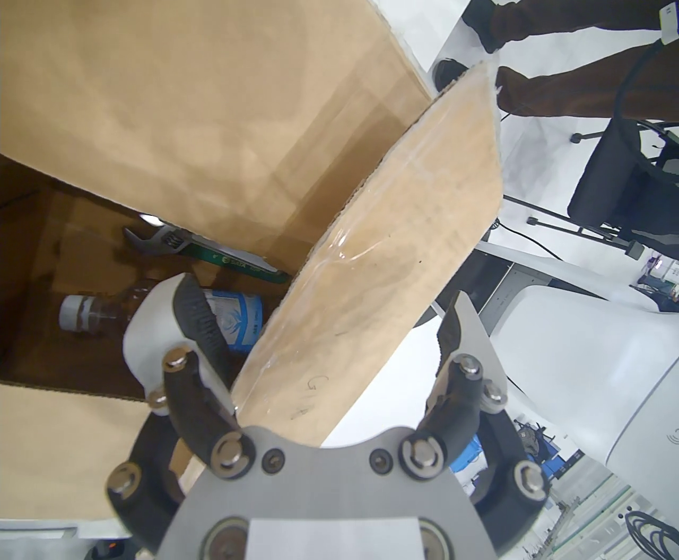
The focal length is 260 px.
Along the camera's viewing axis, pixel (363,170) is 13.2 cm out.
The difference in camera distance, pixel (567,422) minus the green-handled adjustable wrench at (212,252), is 5.8 cm.
Pixel (210,443) sits 6.3 cm from the camera.
Taking depth into account, the green-handled adjustable wrench at (212,252) and pixel (179,366) are 18.3 cm apart.
The distance from the camera to pixel (327,202) is 14.2 cm.
The camera is separated from pixel (218,370) by 9.7 cm.
The distance from the camera to pixel (179,366) is 7.8 cm.
The estimated depth of pixel (160,332) from the camera is 8.5 cm.
